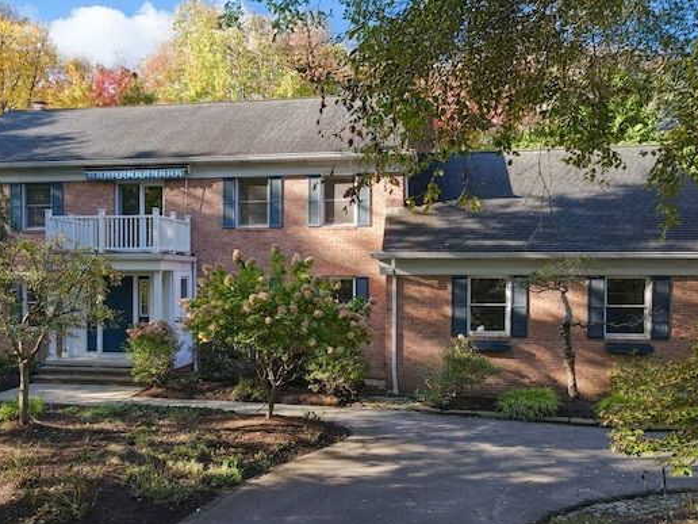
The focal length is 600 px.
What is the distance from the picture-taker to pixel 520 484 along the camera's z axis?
26.0 feet

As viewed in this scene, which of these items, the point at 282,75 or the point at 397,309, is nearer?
the point at 397,309

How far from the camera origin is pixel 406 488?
7635 mm

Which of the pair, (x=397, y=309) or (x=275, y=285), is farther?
(x=397, y=309)

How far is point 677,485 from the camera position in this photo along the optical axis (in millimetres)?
8182

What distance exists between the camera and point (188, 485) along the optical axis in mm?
7020

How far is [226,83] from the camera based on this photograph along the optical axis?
97.8 feet

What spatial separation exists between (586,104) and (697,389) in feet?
9.70

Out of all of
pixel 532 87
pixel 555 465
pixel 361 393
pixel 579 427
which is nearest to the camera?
pixel 532 87

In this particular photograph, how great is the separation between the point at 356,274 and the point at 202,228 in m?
4.62

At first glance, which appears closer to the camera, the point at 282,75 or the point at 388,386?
the point at 388,386

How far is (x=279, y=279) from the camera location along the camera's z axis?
378 inches

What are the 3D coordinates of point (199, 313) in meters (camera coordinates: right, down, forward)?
(-2.28, 0.78, 9.04)

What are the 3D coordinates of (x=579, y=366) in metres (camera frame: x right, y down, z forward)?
(5.14, 2.33, 13.64)

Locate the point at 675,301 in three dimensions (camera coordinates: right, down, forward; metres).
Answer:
(7.08, 0.86, 13.42)

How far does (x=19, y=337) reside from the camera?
8.62 m

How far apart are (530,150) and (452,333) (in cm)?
834

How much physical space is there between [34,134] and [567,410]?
58.0ft

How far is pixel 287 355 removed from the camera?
954 cm

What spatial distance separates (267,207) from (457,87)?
11.1 metres

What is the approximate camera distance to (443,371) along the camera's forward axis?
42.0 feet

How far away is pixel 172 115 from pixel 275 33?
15537 millimetres

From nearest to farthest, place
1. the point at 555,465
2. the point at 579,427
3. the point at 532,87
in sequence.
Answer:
1. the point at 532,87
2. the point at 555,465
3. the point at 579,427
